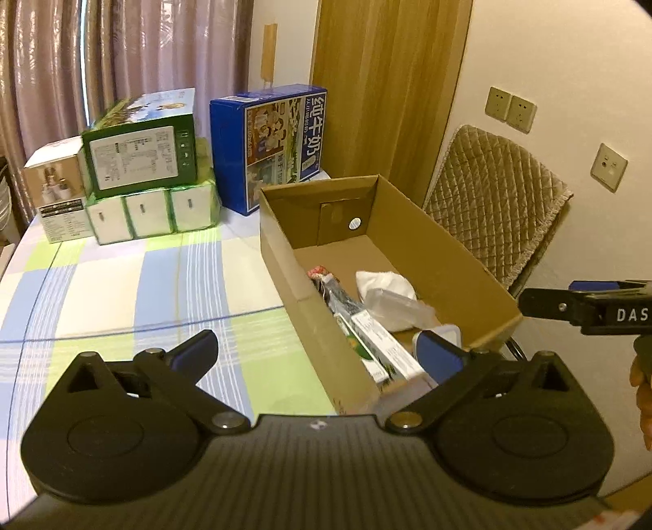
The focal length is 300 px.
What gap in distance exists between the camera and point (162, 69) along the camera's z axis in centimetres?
106.8

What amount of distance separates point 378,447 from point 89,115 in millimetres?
1651

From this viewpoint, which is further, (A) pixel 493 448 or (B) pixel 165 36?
(B) pixel 165 36

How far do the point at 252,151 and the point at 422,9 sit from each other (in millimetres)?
657

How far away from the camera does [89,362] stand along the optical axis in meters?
0.071

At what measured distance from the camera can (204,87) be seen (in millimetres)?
1264

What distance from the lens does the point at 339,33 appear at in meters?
0.601

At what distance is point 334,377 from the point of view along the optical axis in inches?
11.84

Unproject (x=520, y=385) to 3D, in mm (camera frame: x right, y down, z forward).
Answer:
(56, 35, 65)

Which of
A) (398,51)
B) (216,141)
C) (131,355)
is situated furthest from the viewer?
(398,51)

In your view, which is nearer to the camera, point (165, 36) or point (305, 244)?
point (305, 244)

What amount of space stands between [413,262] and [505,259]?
42.9 cm

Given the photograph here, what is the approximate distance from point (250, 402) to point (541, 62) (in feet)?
3.229

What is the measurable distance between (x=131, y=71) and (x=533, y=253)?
170.4 cm

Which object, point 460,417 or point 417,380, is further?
point 417,380

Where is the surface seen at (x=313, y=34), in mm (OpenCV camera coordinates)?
(-11, -551, 602)

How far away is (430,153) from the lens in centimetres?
97.3

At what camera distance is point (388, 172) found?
3.134 ft

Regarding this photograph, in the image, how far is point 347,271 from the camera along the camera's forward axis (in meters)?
0.515

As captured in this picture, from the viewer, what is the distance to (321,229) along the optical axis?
0.533m

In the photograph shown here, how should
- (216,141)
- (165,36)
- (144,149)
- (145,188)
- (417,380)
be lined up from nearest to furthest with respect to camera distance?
(417,380)
(144,149)
(145,188)
(216,141)
(165,36)

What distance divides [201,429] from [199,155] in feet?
2.124

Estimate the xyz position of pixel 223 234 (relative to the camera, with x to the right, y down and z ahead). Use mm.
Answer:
(-180, -46, 557)
